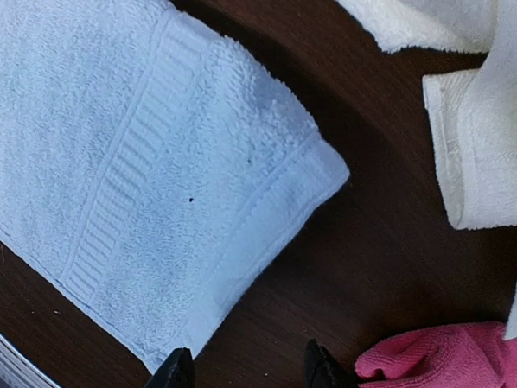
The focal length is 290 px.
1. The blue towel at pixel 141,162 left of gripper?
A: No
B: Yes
B
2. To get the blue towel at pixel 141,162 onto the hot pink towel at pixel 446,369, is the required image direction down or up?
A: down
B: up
A
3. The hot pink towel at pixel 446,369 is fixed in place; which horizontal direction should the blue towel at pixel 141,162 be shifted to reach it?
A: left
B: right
B
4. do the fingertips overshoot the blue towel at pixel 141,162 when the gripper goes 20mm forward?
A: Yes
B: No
B
